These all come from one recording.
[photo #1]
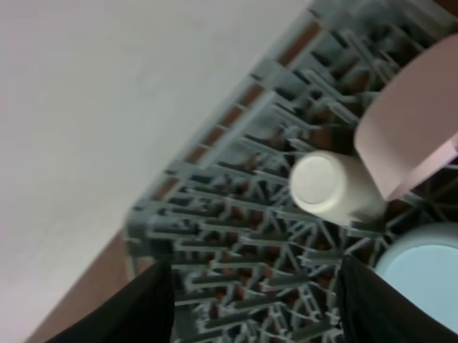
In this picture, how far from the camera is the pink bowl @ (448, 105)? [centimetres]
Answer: 14.6 cm
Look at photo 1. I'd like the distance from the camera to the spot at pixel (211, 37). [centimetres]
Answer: 44.6 cm
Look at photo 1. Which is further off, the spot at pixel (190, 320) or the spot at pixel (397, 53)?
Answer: the spot at pixel (190, 320)
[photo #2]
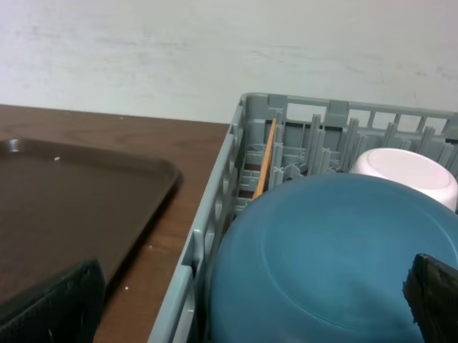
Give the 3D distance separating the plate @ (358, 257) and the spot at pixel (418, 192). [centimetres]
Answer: 9.0 cm
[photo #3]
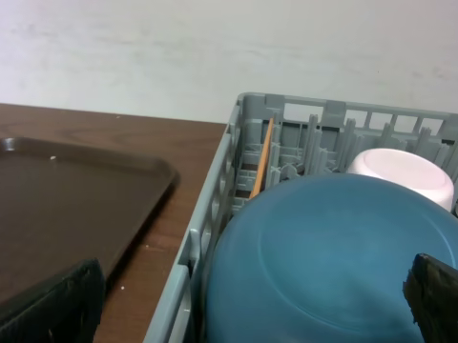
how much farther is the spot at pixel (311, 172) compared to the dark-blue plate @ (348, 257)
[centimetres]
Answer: 26.7 cm
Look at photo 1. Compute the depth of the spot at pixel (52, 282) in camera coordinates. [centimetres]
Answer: 80.1 cm
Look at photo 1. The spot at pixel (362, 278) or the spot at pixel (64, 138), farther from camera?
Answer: the spot at pixel (64, 138)
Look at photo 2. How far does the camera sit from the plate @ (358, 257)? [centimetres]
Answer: 17.5 cm
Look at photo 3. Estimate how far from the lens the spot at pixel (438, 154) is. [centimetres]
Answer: 45.5 cm
